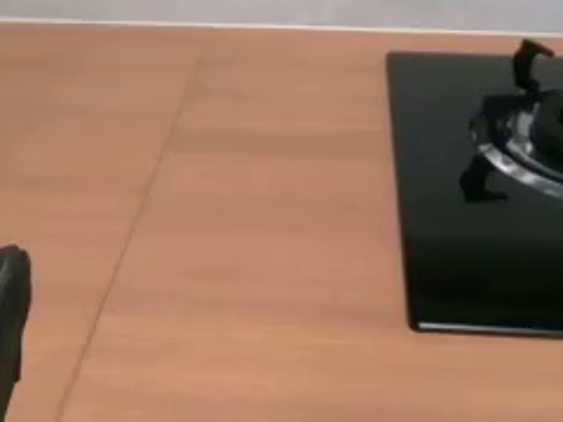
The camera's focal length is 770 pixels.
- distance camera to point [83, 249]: 52 centimetres
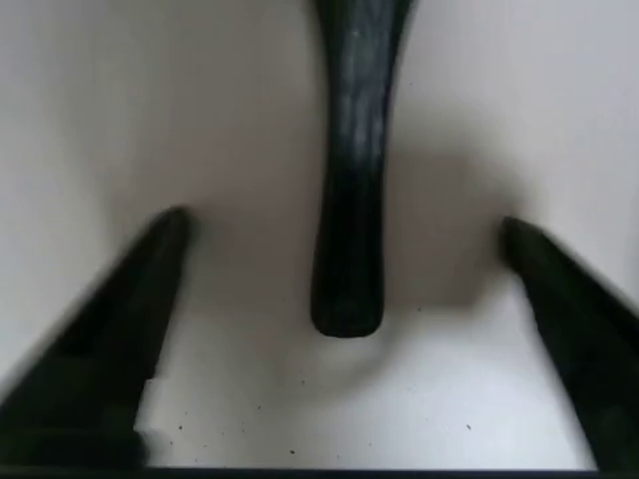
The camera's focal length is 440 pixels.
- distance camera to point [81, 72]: 12 centimetres
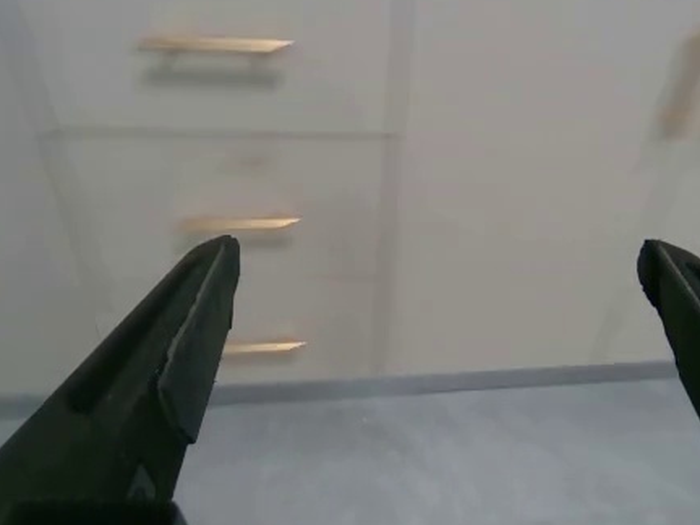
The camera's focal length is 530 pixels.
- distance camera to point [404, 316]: 96 centimetres
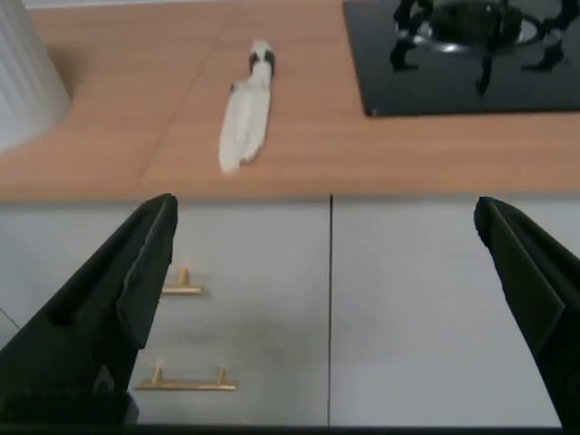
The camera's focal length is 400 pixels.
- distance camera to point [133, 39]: 54 centimetres
